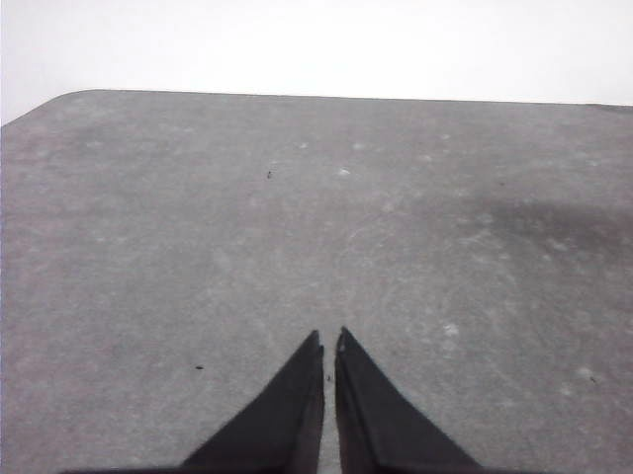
Q: What is the distance between the camera and the point at (205, 433)? (Unit: inches)
A: 8.7
Q: What is the distance between the camera and the point at (606, 293)? (Unit: inches)
A: 12.5
Q: What is the distance between the camera and the point at (117, 103)? (Unit: inches)
A: 25.6
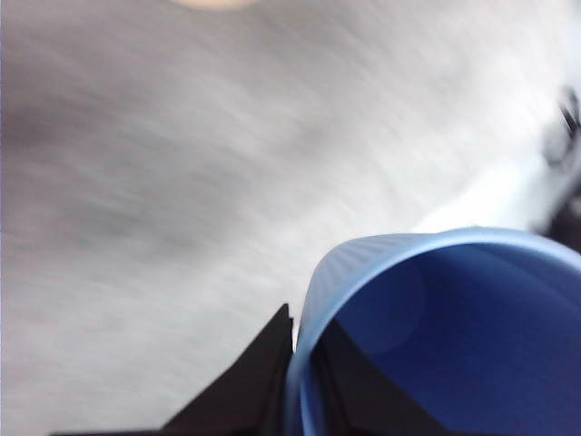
Q: What is the distance between the camera and the point at (342, 388)? (Unit: inches)
A: 3.1
Q: What is the distance between the camera and the point at (430, 212)? (Unit: inches)
A: 17.3
Q: What is the distance between the camera and the point at (475, 65)? (Unit: inches)
A: 18.7
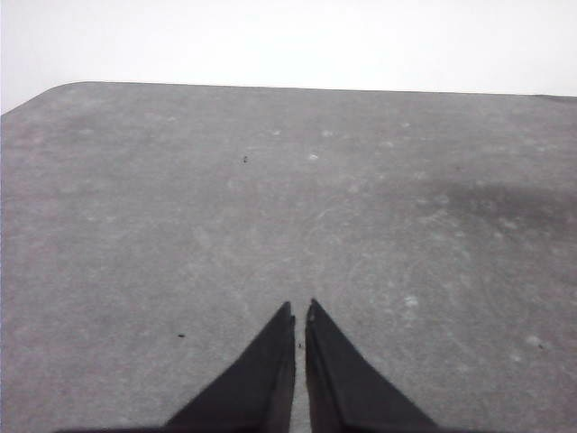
Q: What is the distance between the camera and the point at (414, 144)? (Unit: inches)
A: 20.2
Q: What is the distance between the camera and the point at (219, 279)? (Unit: inches)
A: 11.7
Q: What is the distance between the camera and the point at (541, 417)? (Unit: inches)
A: 8.4
